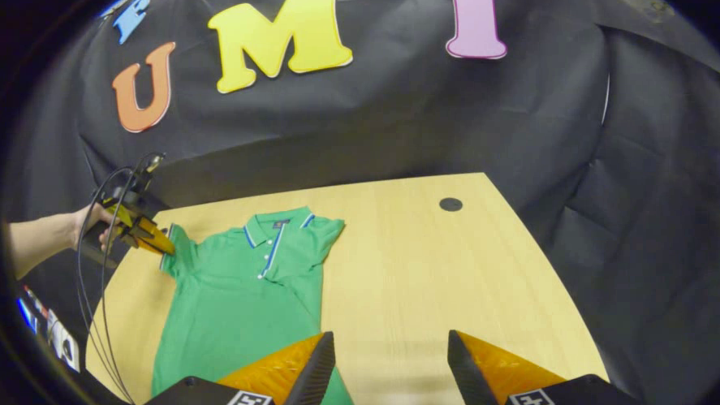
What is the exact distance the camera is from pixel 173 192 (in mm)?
711

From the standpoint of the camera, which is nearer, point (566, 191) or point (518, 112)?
point (518, 112)

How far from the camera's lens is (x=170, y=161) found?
63.4 centimetres

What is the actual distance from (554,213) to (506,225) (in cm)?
41.5

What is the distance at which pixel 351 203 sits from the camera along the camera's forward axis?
2.054 feet

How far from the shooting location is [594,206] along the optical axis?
554mm

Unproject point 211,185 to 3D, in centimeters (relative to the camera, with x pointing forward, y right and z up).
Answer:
(70.2, -45.4, 6.8)

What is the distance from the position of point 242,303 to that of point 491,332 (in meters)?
0.402

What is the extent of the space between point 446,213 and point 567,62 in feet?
1.901

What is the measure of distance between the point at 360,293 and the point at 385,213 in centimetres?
23.2

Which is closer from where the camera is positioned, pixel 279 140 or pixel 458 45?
pixel 458 45

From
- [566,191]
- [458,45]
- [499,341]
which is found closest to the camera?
[499,341]

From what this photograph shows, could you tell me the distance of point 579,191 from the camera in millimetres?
604

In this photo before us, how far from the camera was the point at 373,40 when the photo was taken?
0.470 m

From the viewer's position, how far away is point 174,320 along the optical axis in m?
0.352

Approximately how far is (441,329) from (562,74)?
722 mm

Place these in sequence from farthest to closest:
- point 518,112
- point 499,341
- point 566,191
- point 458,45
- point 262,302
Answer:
point 566,191 > point 518,112 > point 458,45 > point 262,302 > point 499,341

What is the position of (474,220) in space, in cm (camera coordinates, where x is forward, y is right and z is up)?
(50.0, 23.6, -3.9)

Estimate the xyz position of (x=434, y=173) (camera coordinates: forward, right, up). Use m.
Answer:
(0.682, 0.200, 0.092)

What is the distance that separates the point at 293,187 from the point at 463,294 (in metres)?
0.542

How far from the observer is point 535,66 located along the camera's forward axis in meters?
0.447

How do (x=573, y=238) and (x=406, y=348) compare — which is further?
(x=573, y=238)

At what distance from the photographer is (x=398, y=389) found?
23.8cm
